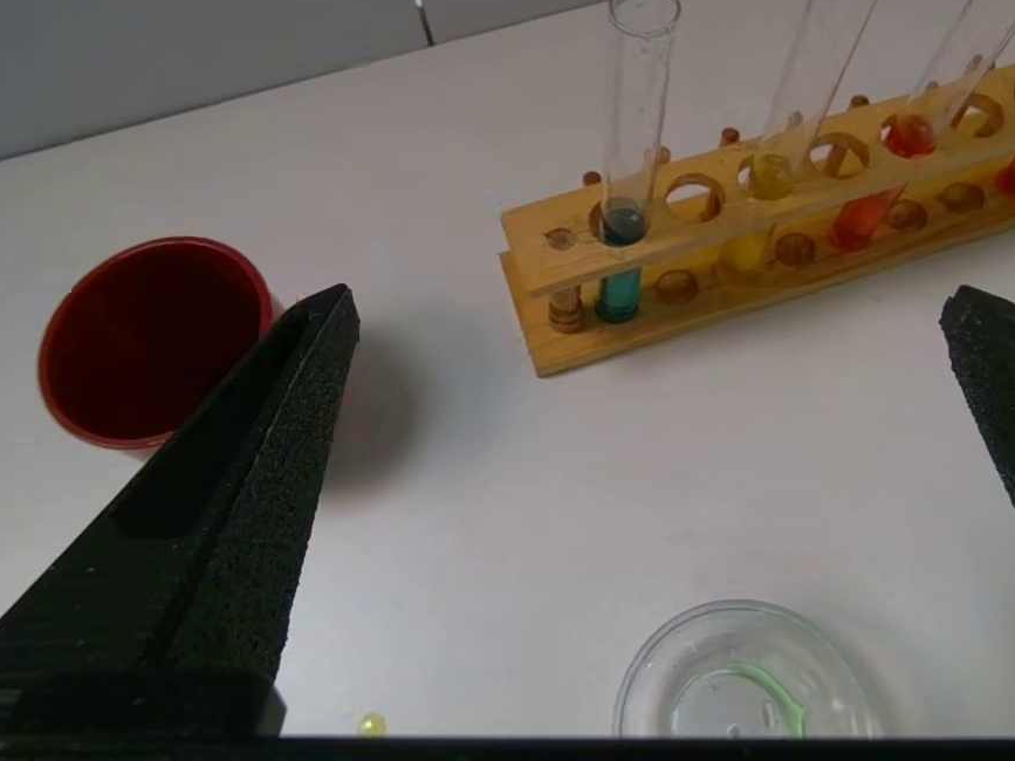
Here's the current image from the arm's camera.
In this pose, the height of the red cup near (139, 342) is 0.090 metres.
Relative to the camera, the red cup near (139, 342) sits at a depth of 0.304 metres.
